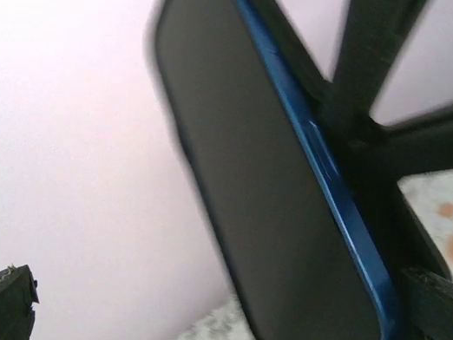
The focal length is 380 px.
Prompt: What's the depth of the phone in this frame? No need to be exact.
Response: About 0.11 meters

Prompt: How far must I translate sideways so my jaws align with the phone? No need to be exact.
Response: Right by 0.03 meters

